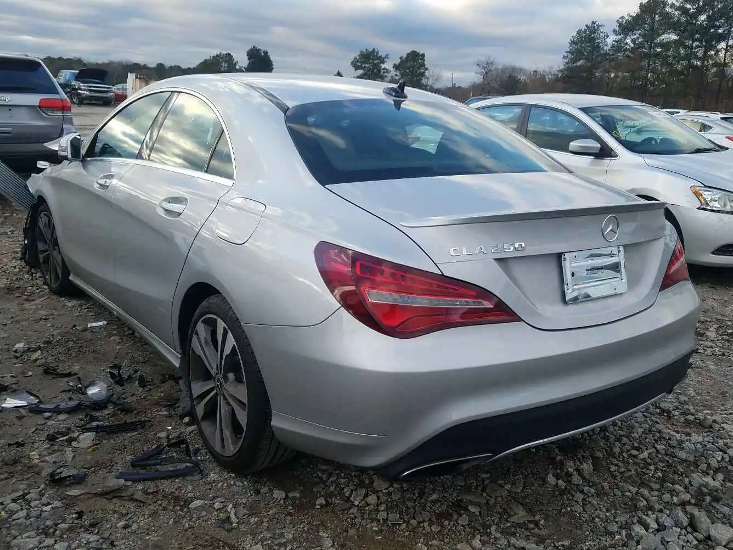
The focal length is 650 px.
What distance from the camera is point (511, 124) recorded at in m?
6.90

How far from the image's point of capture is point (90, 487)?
2.59 metres

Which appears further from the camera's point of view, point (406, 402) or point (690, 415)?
point (690, 415)

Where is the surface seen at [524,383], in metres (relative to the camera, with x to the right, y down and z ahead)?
(0.49, 0.33, 1.99)

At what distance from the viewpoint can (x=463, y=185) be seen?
2371 millimetres

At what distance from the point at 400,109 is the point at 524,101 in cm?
434

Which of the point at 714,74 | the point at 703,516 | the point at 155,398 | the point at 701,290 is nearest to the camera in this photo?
the point at 703,516

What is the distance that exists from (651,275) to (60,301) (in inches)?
161

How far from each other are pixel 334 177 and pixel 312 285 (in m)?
0.51

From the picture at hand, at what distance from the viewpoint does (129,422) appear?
309 cm

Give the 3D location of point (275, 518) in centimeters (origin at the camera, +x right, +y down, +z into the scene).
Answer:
(-33, 90, 240)

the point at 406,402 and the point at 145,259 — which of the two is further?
the point at 145,259

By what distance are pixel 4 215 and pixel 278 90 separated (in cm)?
640

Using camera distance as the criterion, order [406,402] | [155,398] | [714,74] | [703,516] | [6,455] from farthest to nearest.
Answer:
[714,74]
[155,398]
[6,455]
[703,516]
[406,402]

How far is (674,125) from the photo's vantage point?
669cm

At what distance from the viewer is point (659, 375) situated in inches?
92.1

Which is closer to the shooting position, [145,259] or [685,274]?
[685,274]

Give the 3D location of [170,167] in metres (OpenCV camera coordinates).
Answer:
(-0.92, -0.51, 3.13)

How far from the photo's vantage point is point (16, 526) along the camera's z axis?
235 cm

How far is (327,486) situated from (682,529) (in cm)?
134

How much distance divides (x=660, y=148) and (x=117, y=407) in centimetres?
525

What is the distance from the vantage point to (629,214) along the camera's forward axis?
92.0 inches

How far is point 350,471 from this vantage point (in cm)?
271
